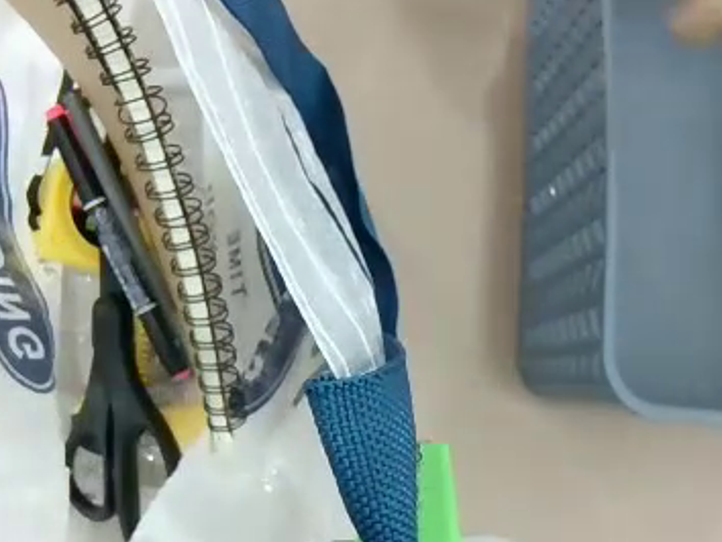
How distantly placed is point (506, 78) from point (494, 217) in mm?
84

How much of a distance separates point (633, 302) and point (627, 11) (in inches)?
7.05

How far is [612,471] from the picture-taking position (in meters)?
0.37

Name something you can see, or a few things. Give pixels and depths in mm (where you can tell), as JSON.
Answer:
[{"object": "marker", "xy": [111, 243]}, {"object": "navy strap handle", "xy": [366, 435], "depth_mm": 113}, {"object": "grey mesh basket", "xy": [643, 294]}, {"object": "spiral notebook", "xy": [119, 133]}]

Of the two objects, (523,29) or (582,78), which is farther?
(523,29)

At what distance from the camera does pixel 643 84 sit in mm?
404

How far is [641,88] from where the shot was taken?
1.324 feet

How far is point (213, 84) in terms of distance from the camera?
0.376 feet

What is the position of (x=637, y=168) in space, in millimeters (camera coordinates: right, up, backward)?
(155, 59, -394)

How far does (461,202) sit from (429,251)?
33mm

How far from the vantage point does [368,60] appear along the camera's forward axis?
392 mm

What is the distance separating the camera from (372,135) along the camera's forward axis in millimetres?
384

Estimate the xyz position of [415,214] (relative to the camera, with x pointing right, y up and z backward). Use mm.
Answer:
(28, 29, -380)

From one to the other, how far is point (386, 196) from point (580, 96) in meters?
0.12

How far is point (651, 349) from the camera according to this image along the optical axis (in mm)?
374

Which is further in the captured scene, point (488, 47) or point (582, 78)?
point (488, 47)

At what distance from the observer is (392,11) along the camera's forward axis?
40.2 centimetres
